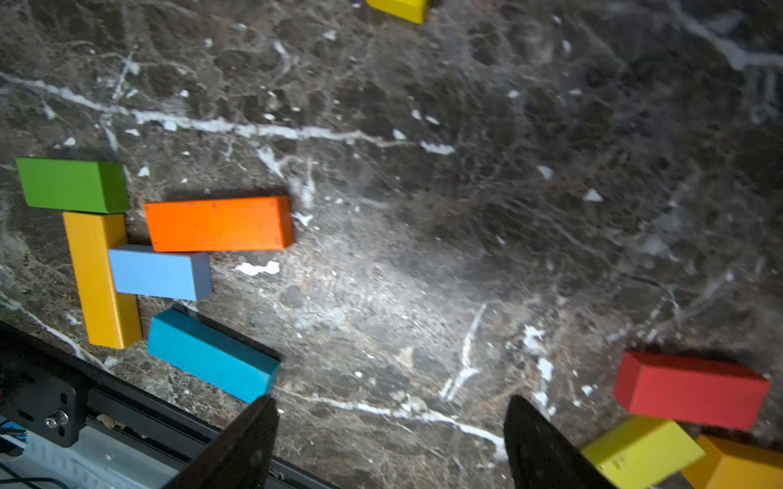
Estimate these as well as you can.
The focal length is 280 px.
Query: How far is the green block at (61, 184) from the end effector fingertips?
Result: 0.234 m
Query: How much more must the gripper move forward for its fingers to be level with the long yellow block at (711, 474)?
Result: 0.028 m
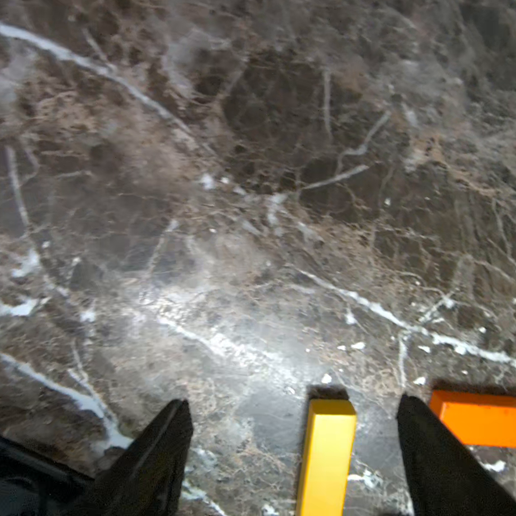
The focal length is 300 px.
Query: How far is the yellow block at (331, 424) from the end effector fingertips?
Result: 0.120 m
